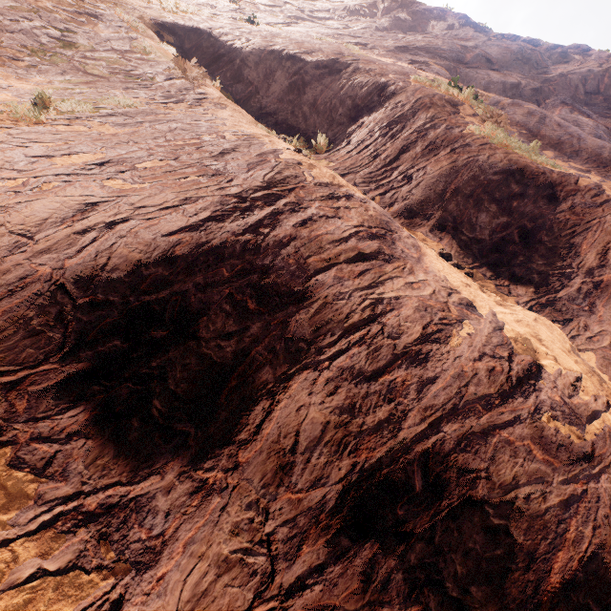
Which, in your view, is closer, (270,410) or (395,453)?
(395,453)

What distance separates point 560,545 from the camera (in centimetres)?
238

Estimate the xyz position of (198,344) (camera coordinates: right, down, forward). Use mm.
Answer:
(-1239, 446, 3525)

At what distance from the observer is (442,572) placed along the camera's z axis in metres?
2.43

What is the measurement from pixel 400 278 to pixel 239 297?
1.98m

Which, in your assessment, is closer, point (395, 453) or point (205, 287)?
point (395, 453)

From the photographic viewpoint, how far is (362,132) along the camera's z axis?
32.4 feet

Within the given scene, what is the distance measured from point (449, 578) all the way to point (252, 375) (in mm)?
2399

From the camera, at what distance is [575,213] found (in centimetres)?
695

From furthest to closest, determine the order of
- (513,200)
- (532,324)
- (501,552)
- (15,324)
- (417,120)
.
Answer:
(417,120) > (513,200) > (532,324) > (15,324) > (501,552)

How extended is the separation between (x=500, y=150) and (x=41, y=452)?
1031 cm

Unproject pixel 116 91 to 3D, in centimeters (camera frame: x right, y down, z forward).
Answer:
(-501, -569, 812)

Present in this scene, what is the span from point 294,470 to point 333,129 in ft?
36.6

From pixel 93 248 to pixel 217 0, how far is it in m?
30.1

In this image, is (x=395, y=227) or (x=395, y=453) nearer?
(x=395, y=453)

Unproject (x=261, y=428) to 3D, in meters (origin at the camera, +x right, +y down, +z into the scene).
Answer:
(-0.45, 1.24, 3.08)

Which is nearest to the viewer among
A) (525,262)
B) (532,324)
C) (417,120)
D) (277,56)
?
(532,324)

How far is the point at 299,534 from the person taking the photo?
2658 millimetres

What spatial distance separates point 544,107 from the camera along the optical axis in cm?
1847

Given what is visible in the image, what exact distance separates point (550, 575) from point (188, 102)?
36.2ft

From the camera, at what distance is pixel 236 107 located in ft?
29.6

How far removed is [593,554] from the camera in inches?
92.9

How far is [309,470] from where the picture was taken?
112 inches
